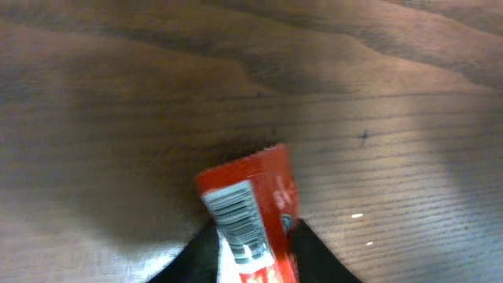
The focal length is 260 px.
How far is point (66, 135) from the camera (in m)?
0.077
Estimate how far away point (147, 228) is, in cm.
9.0
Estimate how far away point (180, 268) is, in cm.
6.0
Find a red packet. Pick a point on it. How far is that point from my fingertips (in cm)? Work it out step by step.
Where the fingertips would meet: pixel (250, 231), depth ≈ 9.5 cm
Red packet: pixel (247, 187), depth ≈ 8.1 cm
Forward = object depth - fingertip depth = 8.1 - 9.5 = -1.4 cm
Right of the fingertips ≈ -0.1 cm
Down from the fingertips ≈ -1.9 cm
Straight-line distance = √(forward² + right² + down²) = √((-1.4)² + (-0.1)² + (-1.9)²) = 2.4 cm
